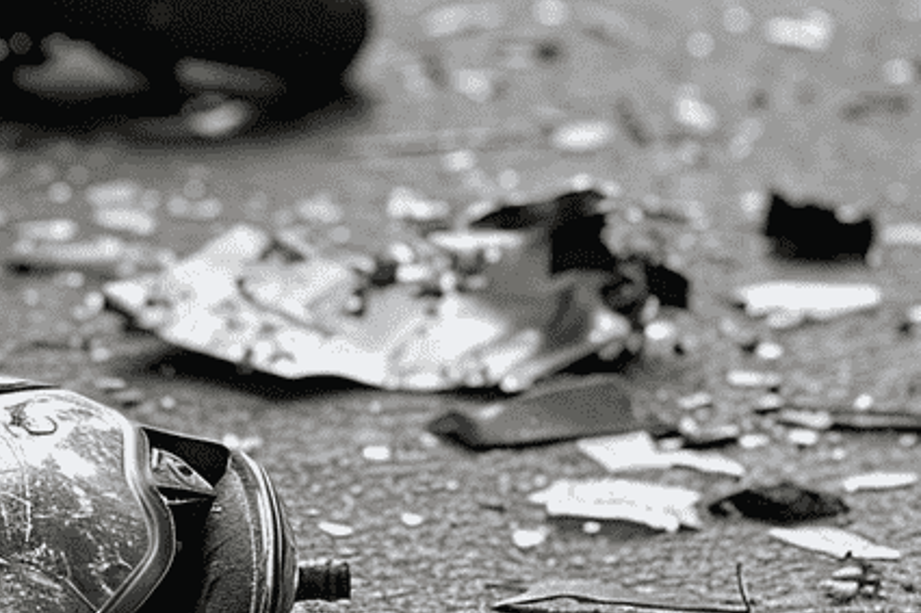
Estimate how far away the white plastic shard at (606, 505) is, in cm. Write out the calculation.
Endpoints: (531, 496), (699, 517)
Real span ≈ 22.2 cm
Apparent span = sqrt((699 - 531)^2 + (517 - 496)^2) = 169 px
Focal length ≈ 2890 px
Depth = focal length * real span / apparent span = 2890 * 22.2 / 169 = 379.6 cm
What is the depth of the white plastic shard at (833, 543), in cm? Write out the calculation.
Endpoints: (770, 527), (897, 559)
Real span ≈ 16.4 cm
Apparent span = sqrt((897 - 770)^2 + (559 - 527)^2) = 131 px
Depth = focal length * real span / apparent span = 2890 * 16.4 / 131 = 361.8 cm
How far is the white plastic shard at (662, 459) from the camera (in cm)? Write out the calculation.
Endpoints: (586, 457), (740, 464)
Real span ≈ 21.1 cm
Apparent span = sqrt((740 - 586)^2 + (464 - 457)^2) = 154 px
Depth = focal length * real span / apparent span = 2890 * 21.1 / 154 = 396.0 cm
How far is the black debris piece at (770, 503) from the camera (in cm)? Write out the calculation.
Endpoints: (709, 503), (846, 503)
Real span ≈ 17.7 cm
Apparent span = 846 - 709 = 137 px
Depth = focal length * real span / apparent span = 2890 * 17.7 / 137 = 373.4 cm
